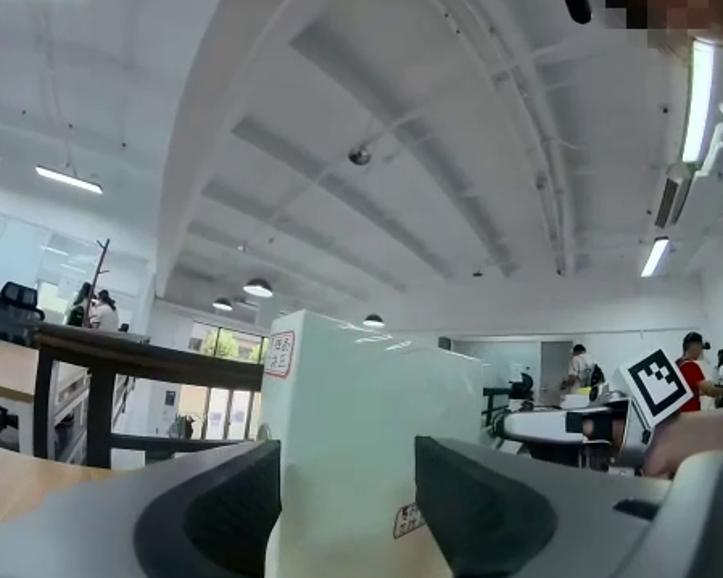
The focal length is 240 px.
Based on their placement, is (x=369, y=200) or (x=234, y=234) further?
(x=234, y=234)

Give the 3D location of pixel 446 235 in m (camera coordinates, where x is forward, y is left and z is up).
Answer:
(4.833, -1.722, 1.096)

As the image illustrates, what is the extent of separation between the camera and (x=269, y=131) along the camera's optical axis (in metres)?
2.932

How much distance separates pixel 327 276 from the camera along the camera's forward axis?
22.887 ft

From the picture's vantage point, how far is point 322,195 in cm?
409.1

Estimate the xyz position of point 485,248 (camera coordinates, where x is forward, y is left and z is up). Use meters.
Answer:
(4.438, -2.365, 0.805)

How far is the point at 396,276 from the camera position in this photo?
6962 mm

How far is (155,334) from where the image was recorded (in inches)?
223.16

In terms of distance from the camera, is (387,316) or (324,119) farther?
(387,316)

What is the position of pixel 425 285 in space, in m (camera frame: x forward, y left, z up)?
(6.962, -1.855, 0.108)

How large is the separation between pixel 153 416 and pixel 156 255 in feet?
17.986

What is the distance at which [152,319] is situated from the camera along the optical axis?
18.613ft

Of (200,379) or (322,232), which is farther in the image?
(322,232)

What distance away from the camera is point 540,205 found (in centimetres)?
299.0

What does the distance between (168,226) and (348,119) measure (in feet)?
8.168

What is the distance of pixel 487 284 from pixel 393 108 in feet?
15.874

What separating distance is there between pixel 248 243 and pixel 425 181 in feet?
13.195

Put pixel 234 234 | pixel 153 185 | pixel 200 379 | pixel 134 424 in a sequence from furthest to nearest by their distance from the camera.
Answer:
pixel 234 234
pixel 153 185
pixel 134 424
pixel 200 379

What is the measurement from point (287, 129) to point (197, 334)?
6.435m

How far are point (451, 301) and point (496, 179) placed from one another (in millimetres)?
3839

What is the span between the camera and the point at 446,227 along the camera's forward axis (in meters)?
4.572

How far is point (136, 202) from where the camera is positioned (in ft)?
12.466

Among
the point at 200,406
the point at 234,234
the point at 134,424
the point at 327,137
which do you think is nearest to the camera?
the point at 134,424
